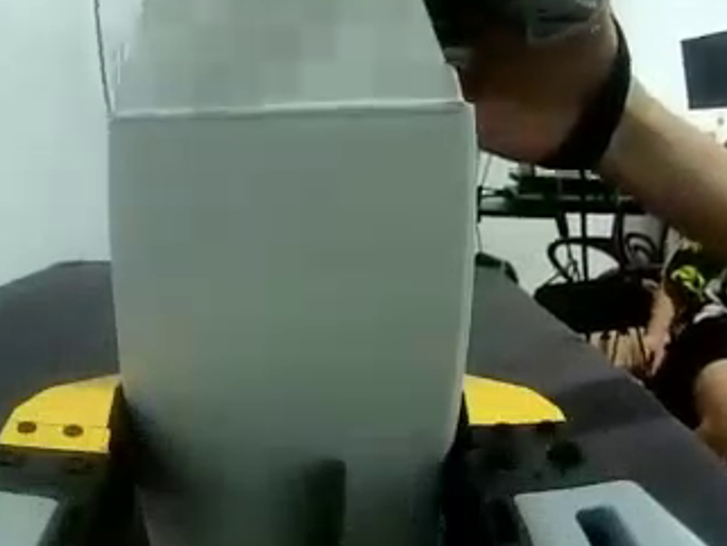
The point at column 114, row 182 is at a depth of 8 centimetres.
Relative to the camera, the point at column 207, row 41 sits at a depth of 8 centimetres.
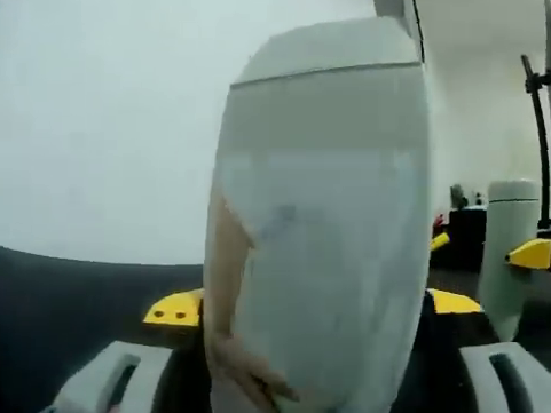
The point at column 506, row 108 is at a depth of 125 centimetres.
Relative to the camera, the point at column 340, row 282 sits at a depth of 6 centimetres.
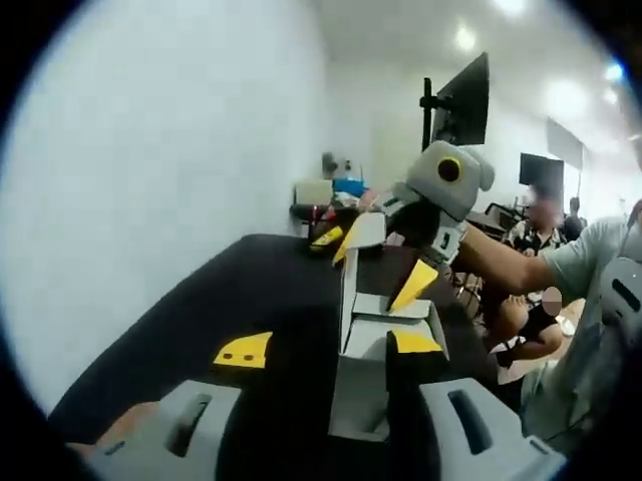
The point at column 303, row 302 is at a depth of 42 centimetres.
Relative to the camera, the point at column 332, row 246 sits at a depth of 63 centimetres.
